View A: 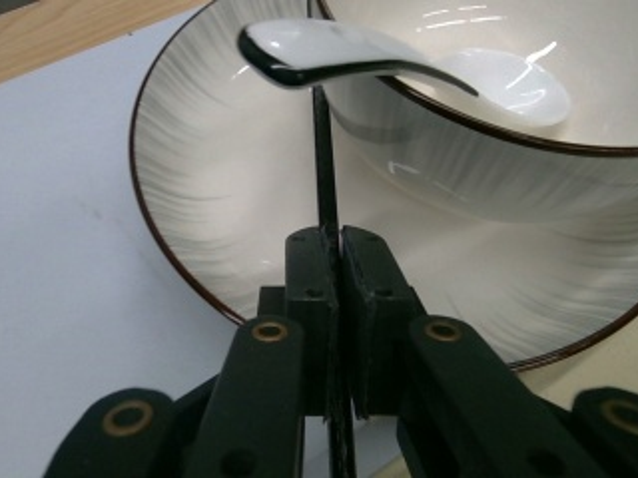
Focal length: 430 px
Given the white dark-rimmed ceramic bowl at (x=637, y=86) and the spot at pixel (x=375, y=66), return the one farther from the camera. the white dark-rimmed ceramic bowl at (x=637, y=86)
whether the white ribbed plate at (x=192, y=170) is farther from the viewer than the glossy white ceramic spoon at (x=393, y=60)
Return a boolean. true
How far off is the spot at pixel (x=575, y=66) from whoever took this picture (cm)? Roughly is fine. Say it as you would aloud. fifteen centimetres
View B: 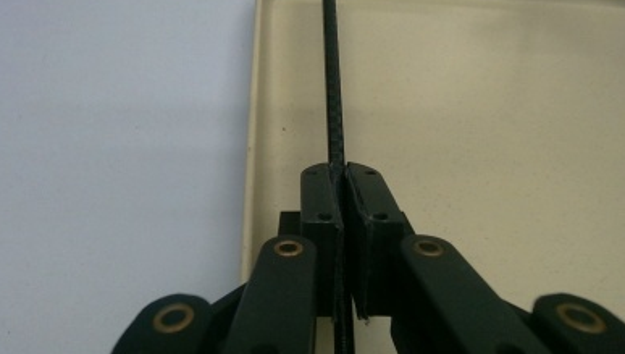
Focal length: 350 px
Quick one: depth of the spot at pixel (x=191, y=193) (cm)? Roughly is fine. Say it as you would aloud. twelve centimetres
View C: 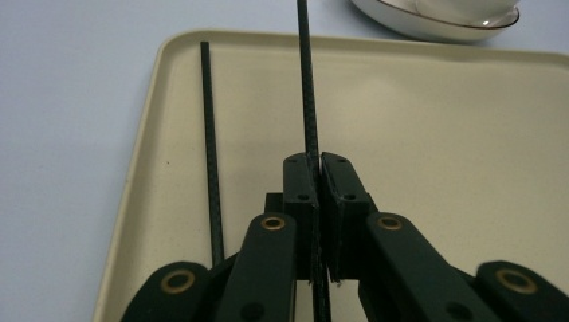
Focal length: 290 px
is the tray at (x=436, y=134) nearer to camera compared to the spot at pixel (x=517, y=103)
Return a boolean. true
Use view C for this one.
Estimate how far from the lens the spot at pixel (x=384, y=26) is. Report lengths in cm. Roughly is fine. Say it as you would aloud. twenty-seven centimetres
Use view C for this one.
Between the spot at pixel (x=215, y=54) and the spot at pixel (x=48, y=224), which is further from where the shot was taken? the spot at pixel (x=215, y=54)
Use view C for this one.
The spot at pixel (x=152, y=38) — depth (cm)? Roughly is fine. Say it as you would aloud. twenty-two centimetres
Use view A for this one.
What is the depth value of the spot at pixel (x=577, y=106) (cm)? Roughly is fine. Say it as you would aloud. fifteen centimetres
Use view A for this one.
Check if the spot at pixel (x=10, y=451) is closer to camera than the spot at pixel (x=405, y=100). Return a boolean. false
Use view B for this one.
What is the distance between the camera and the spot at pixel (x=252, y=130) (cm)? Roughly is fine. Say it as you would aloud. twelve centimetres
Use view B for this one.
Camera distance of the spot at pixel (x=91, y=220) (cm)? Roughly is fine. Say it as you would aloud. eleven centimetres
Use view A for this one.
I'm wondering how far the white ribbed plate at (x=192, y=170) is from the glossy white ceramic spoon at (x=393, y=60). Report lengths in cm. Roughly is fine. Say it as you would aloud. nine centimetres
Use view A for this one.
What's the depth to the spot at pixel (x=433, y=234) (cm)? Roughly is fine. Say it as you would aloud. fifteen centimetres
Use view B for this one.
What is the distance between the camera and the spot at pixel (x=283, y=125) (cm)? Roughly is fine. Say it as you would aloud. fourteen centimetres
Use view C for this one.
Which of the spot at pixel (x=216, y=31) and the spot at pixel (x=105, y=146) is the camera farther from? the spot at pixel (x=216, y=31)
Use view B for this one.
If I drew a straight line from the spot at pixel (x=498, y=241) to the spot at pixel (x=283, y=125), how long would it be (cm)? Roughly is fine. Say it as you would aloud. nine centimetres
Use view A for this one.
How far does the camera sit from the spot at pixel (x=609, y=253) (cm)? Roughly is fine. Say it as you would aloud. thirteen centimetres
